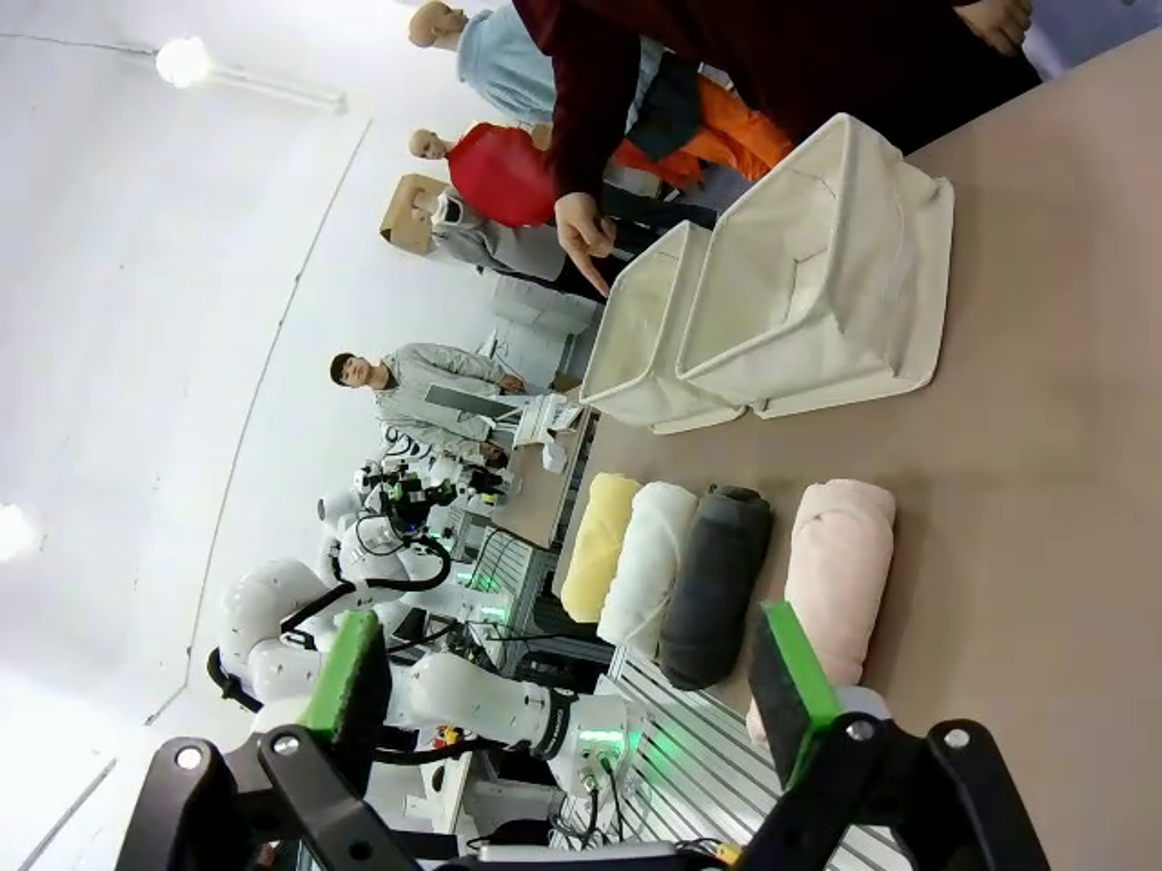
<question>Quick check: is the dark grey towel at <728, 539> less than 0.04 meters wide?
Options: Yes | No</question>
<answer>No</answer>
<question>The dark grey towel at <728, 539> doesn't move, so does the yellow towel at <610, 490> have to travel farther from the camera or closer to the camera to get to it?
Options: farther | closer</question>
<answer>closer</answer>
